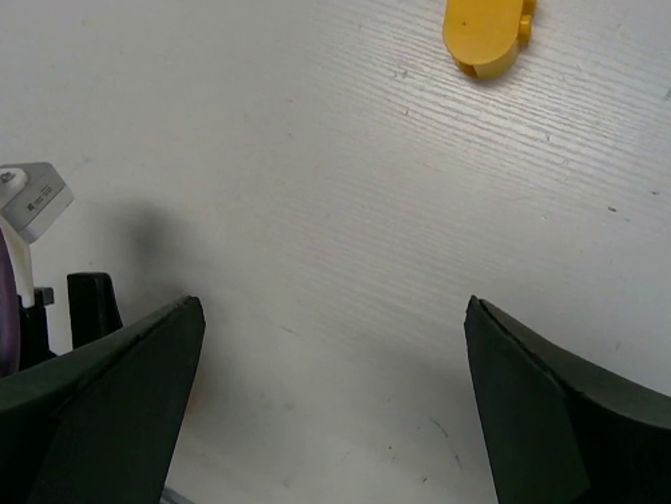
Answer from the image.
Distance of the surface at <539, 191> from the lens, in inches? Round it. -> 11 in.
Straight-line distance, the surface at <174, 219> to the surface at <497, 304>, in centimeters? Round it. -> 23 cm.
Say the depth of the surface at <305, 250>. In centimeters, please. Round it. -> 34 cm.
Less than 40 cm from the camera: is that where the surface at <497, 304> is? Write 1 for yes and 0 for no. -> 1
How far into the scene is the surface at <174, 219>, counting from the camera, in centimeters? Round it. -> 38 cm.
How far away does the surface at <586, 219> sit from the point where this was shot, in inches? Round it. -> 11 in.
